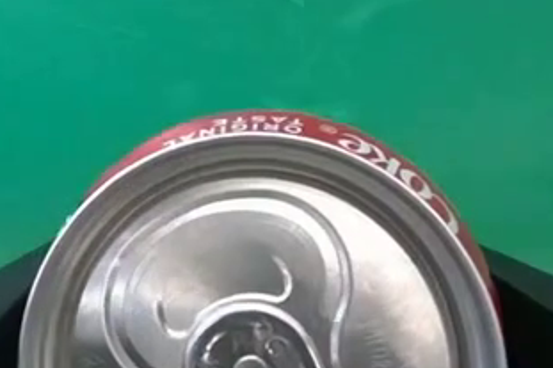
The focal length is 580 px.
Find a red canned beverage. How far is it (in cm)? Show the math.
Position in the image: (264, 342)
Edge pixels: (29, 301), (491, 301)
Apparent size = 491 - 29 = 462 px
Physical size ~ 6.2 cm
Distance = focal length * physical size / apparent size = 580 * 6.2 / 462 = 7.8 cm
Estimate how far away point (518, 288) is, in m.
0.08
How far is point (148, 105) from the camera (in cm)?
25.0
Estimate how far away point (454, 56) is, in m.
0.23
